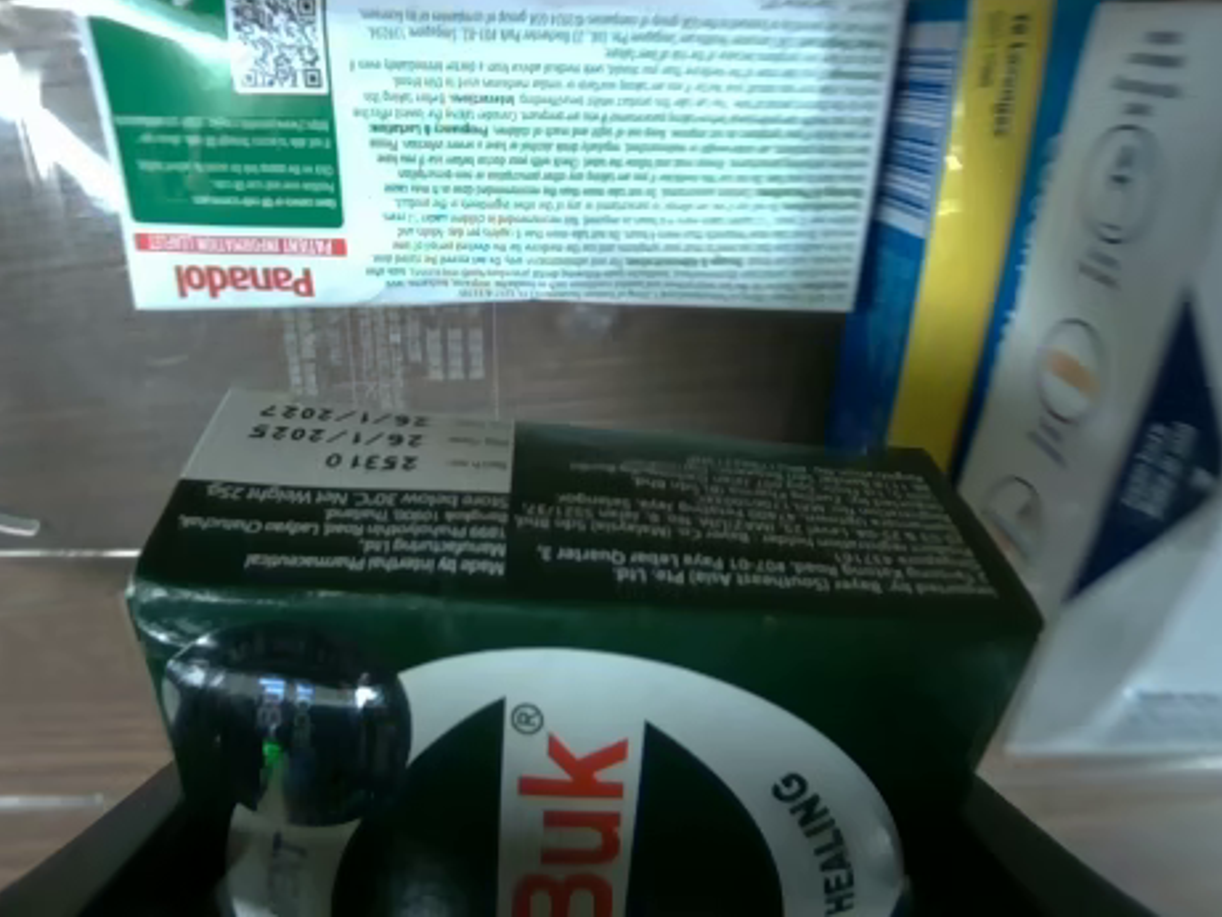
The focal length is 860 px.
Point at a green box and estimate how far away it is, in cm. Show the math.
Position in the image: (695, 626)
Opposite edges: (140, 639), (998, 717)
Apparent size = √((998 − 140)² + (717 − 639)²) = 862 px
Real size ≈ 6.4 cm
Depth = focal length × real size ÷ apparent size = 860 × 6.4 ÷ 862 = 6.4 cm
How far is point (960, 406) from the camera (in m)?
0.151
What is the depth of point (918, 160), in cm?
14.1
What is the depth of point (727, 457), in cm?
7.8
